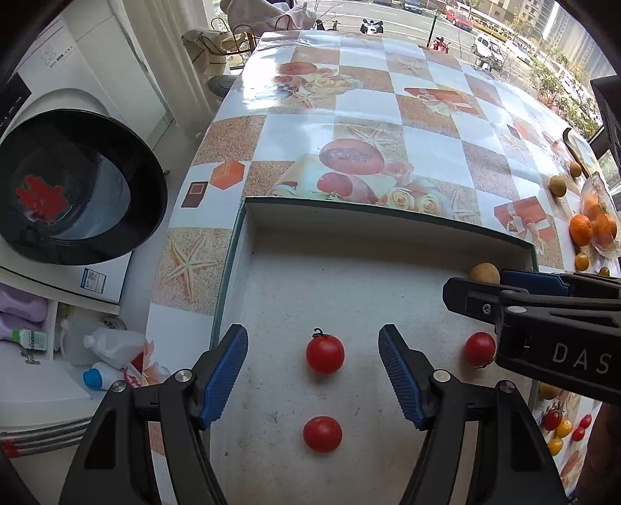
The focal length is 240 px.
Compute the depth of the spot at (431, 207) in camera coordinates. Answer: From the viewpoint of this photo, the spot at (431, 207) is 6.6 inches away.
does the spot at (160, 121) sit closer to the lens than the spot at (375, 283) does
Answer yes or no. Answer: no
How far into the scene is the spot at (313, 158), counting from the camera? Answer: Looking through the camera, the spot at (313, 158) is about 7.1 inches away.
Give me the depth of the spot at (398, 281). Answer: The spot at (398, 281) is at a depth of 5.9 inches.
Going by depth from the camera, is the spot at (323, 391) the nearer one relative to the spot at (203, 147)? Answer yes or no. Answer: yes
